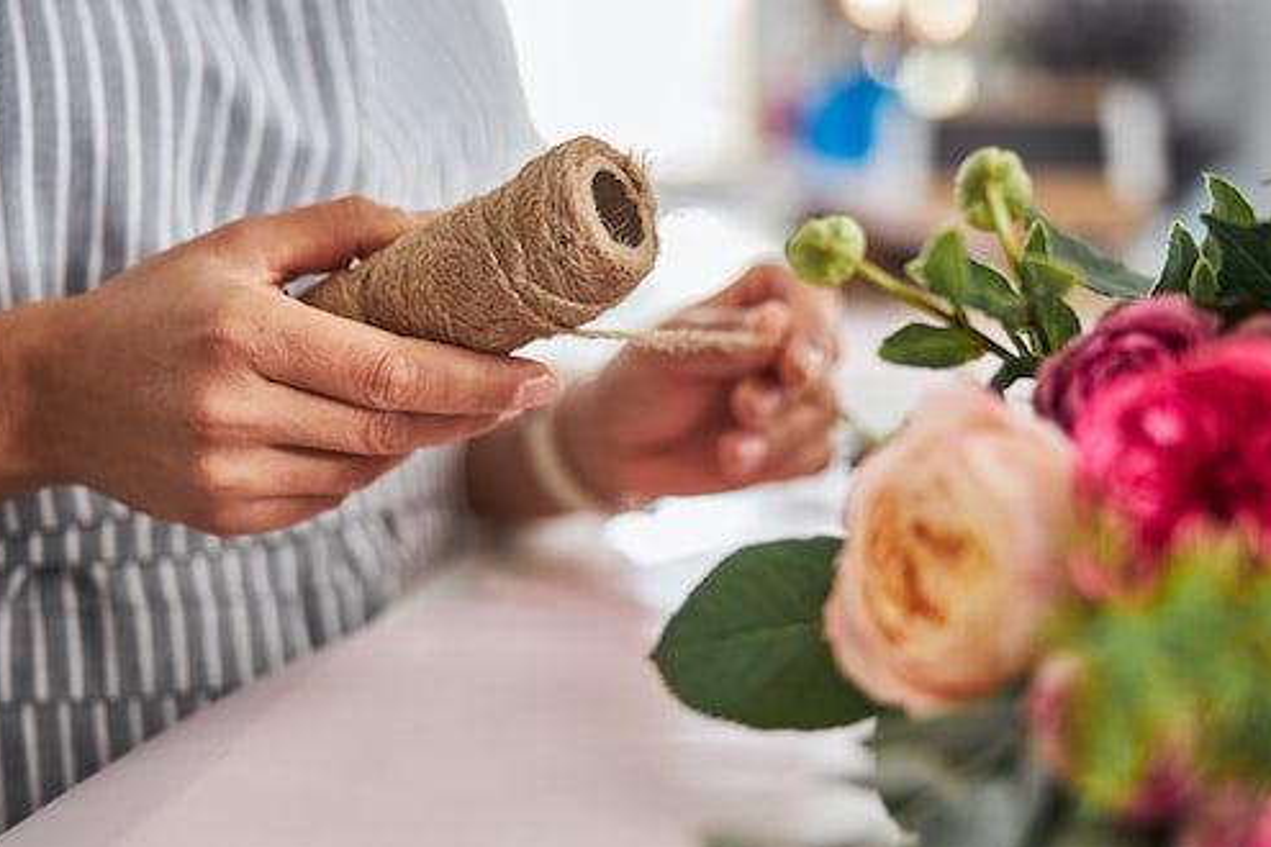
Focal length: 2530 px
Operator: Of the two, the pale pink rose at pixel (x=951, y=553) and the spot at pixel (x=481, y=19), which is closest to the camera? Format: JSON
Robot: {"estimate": "pale pink rose at pixel (x=951, y=553)"}
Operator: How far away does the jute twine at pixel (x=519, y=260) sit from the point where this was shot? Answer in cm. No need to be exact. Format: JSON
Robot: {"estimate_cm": 78}
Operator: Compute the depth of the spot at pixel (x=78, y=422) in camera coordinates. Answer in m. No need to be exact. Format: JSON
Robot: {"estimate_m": 0.86}
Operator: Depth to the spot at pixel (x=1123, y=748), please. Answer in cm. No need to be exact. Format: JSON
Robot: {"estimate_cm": 57}
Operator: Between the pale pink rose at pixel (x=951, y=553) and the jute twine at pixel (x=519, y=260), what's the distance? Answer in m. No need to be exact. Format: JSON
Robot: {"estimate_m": 0.22}
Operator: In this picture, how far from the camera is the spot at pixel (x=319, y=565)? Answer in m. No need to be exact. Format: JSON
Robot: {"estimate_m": 1.05}
